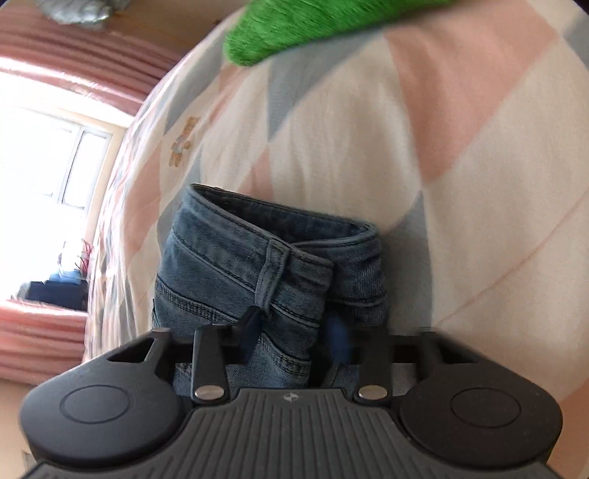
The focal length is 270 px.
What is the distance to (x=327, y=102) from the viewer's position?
0.595ft

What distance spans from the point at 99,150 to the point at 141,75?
115.3 centimetres

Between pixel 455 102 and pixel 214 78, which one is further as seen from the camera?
pixel 214 78

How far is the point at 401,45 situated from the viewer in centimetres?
14.3

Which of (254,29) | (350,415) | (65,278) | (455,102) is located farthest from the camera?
(65,278)

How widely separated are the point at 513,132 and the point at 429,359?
0.114 meters

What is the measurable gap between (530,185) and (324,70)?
0.174m

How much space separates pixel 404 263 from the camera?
132 mm

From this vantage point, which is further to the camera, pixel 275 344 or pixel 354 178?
pixel 354 178

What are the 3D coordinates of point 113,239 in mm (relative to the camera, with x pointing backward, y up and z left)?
(-747, 52, 576)

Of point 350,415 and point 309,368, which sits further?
point 309,368

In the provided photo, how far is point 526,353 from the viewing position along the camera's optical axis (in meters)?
0.081

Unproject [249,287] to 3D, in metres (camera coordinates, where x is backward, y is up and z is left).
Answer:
(-0.131, -0.015, 0.022)

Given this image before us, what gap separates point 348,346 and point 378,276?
0.044 meters

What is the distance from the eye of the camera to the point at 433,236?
0.122 m

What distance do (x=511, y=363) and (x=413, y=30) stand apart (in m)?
0.212

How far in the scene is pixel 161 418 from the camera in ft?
0.155

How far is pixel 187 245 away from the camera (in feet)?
0.478

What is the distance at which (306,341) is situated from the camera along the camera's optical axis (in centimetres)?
12.0

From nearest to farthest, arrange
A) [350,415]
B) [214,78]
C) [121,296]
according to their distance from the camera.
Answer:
[350,415], [214,78], [121,296]

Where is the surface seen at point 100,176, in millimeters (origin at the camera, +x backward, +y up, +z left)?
(-1940, 691, 1706)

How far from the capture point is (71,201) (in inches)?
76.08

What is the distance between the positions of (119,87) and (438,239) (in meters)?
1.893
